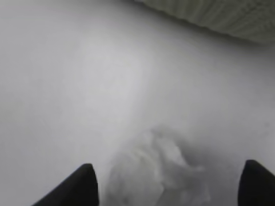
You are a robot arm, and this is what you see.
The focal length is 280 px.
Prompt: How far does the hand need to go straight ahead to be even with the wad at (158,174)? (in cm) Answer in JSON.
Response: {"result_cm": 4.3}

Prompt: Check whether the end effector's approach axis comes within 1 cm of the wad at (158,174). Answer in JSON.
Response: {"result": false}

